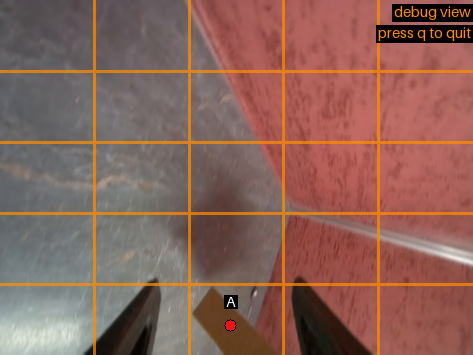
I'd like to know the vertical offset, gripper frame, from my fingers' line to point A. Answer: Down: 0.179 metres.
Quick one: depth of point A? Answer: 0.248 metres.
